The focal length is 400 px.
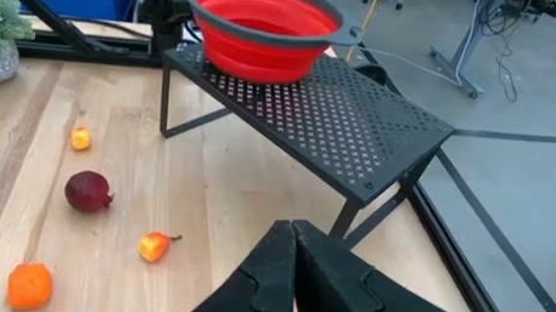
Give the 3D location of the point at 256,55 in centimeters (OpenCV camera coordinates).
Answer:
(-2.5, -11.1, 43.6)

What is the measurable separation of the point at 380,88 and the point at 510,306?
4.838 ft

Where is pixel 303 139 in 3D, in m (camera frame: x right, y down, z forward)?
(0.026, -0.018, 0.423)

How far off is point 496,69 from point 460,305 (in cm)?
366.8

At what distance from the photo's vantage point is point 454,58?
315.5 cm

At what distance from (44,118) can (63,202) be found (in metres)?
0.175

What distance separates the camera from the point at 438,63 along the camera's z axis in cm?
338.9

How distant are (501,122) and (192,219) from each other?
2.900 m

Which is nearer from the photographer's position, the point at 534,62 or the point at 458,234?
the point at 458,234

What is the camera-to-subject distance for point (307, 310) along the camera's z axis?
0.278 feet

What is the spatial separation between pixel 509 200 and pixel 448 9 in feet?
10.628

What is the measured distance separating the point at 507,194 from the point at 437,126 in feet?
6.537

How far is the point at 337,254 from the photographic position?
81 mm

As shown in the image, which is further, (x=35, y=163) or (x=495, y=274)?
(x=495, y=274)

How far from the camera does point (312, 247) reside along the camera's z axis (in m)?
0.086

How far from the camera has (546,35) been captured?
15.347 ft

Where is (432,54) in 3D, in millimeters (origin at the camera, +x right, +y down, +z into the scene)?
(1321, -877, 3498)

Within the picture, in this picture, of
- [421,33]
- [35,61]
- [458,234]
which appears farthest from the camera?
[421,33]

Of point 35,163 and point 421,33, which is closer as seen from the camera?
point 35,163

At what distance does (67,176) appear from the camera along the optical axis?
48.4 centimetres

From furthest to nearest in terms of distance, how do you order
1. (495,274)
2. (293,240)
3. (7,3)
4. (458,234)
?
(458,234) → (495,274) → (7,3) → (293,240)

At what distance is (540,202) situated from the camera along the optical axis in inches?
86.79

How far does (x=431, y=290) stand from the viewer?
481 millimetres
